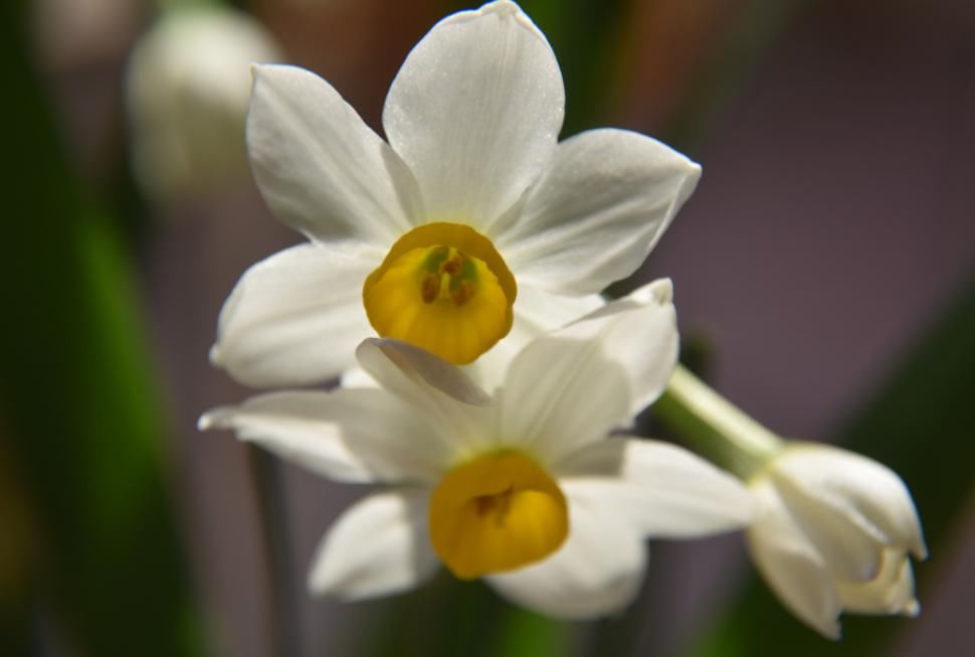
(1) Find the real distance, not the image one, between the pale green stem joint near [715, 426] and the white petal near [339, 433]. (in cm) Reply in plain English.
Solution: Just about 2.6cm.
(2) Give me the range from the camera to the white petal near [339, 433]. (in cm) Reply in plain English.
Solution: Depth: 11.1cm.
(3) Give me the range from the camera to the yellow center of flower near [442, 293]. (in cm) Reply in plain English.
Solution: Around 11.0cm.
